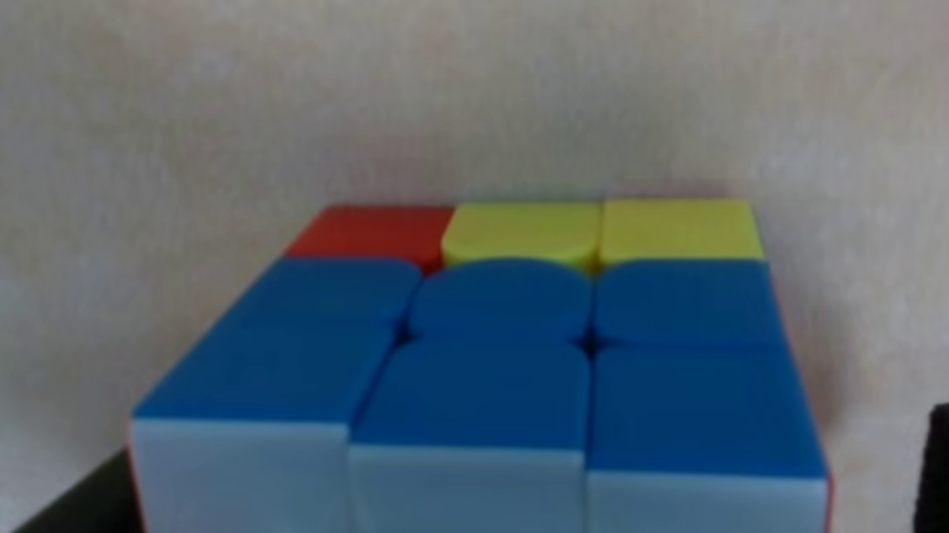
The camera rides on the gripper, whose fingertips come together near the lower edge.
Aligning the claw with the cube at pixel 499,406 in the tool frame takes 0.7cm left and 2.6cm up.
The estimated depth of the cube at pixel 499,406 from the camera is 9.4cm.
